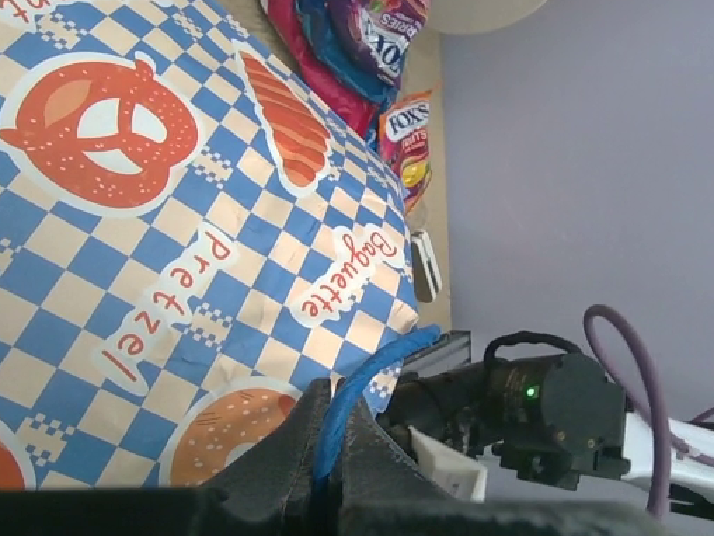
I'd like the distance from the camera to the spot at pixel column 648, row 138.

753 mm

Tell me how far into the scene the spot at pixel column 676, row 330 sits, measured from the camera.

751 mm

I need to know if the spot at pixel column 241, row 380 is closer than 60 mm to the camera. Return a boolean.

False

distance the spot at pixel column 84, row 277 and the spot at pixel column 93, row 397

30 mm

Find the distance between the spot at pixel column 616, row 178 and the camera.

781 mm

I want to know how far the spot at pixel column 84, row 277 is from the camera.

133 mm

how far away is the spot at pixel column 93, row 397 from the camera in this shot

132 mm

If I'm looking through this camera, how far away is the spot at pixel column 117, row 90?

150 mm

